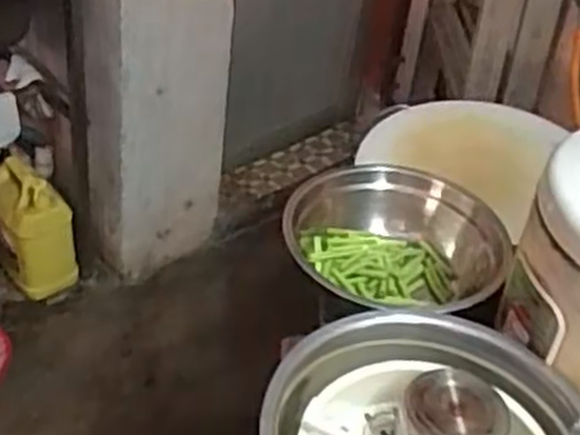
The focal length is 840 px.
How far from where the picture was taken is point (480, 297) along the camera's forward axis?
0.832 metres

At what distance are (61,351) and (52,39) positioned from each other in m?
0.690

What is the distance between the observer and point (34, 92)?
187.8 centimetres

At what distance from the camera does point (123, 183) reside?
6.240ft

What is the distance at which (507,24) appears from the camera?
1.714 metres

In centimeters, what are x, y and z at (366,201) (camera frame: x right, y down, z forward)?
(8.8, -1.9, 97.4)

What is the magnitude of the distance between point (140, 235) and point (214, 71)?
1.649 feet

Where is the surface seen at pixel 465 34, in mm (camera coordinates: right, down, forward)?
(438, -459, 2107)

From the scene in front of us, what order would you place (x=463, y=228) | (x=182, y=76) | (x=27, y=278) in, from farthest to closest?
(x=27, y=278), (x=182, y=76), (x=463, y=228)

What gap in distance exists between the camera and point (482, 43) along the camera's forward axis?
1.762 metres

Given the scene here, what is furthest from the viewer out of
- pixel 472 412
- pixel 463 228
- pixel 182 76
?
pixel 182 76

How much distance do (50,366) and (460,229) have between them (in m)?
1.218

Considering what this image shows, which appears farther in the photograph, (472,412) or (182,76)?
(182,76)

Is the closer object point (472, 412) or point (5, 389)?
point (472, 412)

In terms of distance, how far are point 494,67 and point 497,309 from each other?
3.508 ft

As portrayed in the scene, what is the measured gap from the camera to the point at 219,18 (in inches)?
64.51

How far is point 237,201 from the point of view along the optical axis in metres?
2.173

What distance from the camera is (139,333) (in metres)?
1.924

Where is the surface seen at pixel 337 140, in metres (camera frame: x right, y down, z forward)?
(0.132, -0.219, 2.379)

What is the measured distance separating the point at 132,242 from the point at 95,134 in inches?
13.25

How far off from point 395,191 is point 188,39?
0.816 m

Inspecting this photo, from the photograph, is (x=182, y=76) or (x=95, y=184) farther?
(x=95, y=184)

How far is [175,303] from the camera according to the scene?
2.033 metres
